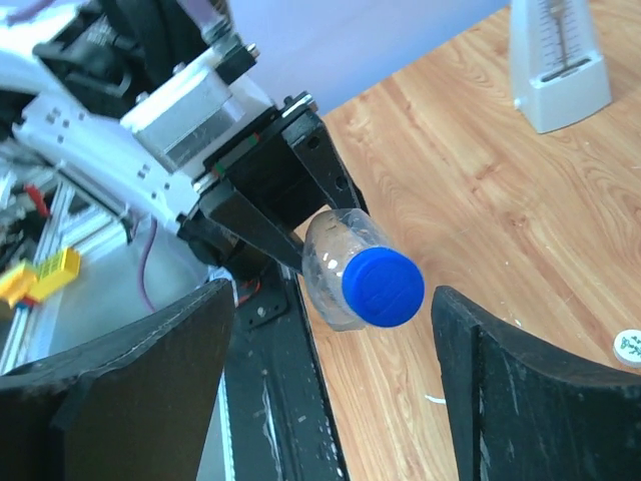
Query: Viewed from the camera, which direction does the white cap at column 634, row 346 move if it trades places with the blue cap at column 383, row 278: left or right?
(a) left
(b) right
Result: (a) left
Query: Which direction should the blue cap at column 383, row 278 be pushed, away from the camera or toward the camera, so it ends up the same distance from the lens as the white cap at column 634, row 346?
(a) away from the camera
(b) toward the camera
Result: (a) away from the camera
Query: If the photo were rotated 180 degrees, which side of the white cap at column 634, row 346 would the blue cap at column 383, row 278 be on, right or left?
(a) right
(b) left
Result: (a) right
